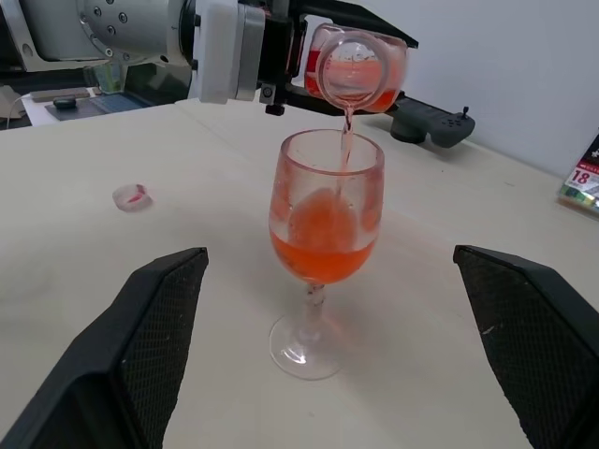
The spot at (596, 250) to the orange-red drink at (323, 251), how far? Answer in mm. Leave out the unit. 409
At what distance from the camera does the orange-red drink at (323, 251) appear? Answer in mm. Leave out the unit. 214
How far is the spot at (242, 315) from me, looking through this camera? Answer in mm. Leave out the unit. 320
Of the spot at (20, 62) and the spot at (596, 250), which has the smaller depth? spot at (20, 62)
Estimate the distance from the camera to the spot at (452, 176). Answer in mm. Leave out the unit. 558
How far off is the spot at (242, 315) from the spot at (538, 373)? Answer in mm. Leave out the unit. 272
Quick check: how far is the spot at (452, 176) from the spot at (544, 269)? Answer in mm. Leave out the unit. 525
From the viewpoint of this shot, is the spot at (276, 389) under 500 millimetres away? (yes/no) yes
